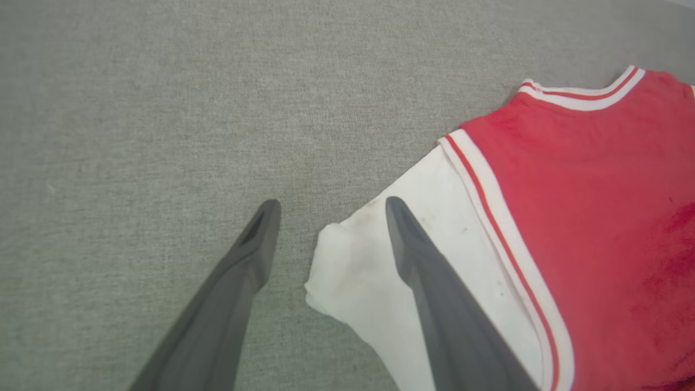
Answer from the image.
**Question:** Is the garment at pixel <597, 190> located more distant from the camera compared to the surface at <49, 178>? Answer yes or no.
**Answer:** yes

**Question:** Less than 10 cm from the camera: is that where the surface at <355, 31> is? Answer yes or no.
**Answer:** no

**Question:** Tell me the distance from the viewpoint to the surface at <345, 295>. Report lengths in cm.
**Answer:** The surface at <345, 295> sits about 13.4 cm away.

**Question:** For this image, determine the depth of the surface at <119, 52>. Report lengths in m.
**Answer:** Estimated at 0.158 m.

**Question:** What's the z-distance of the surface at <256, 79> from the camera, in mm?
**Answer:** Depth: 165 mm.

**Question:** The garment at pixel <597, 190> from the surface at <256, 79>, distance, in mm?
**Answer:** 237 mm

